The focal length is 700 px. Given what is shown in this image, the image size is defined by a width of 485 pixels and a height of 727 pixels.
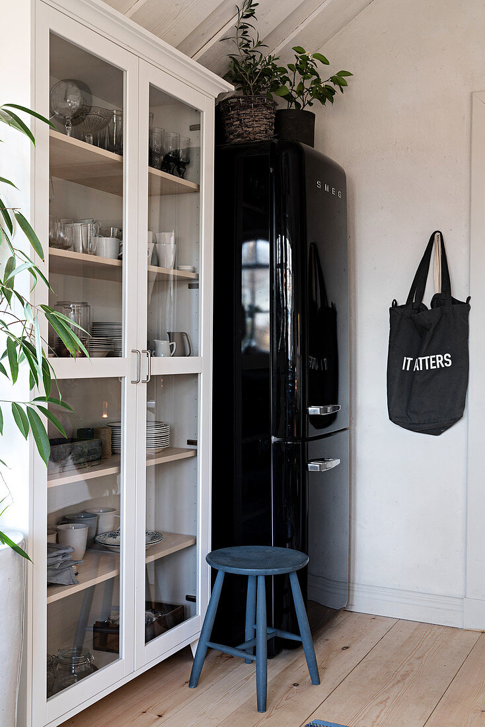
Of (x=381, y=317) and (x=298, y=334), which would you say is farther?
(x=381, y=317)

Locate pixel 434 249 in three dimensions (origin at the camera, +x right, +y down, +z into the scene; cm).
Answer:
(82, -49, 299)

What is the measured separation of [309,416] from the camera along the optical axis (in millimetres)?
2625

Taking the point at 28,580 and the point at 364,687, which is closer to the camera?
the point at 28,580

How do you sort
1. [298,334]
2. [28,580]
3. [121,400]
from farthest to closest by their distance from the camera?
1. [298,334]
2. [121,400]
3. [28,580]

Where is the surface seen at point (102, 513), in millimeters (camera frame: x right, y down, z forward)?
(-421, 450, 2086)

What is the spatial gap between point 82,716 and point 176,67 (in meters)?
2.10

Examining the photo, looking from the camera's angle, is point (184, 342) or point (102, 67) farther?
point (184, 342)

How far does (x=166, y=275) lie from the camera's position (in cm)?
236

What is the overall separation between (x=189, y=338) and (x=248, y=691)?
1.22 metres

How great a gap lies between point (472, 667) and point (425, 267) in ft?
5.21

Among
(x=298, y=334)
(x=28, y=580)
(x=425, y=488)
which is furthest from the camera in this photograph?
(x=425, y=488)

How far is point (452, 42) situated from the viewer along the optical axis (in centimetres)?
295

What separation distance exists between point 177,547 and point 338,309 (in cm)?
116

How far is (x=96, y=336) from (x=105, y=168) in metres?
0.50

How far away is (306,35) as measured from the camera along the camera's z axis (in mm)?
3129

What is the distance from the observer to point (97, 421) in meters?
2.06

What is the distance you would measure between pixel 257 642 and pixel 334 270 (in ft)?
4.72

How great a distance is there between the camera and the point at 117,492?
7.00ft

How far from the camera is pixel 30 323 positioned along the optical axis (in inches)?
70.6

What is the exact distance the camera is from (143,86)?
2176 mm

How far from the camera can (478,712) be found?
2.21 m

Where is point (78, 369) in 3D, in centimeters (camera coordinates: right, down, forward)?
(-46, 2, 194)
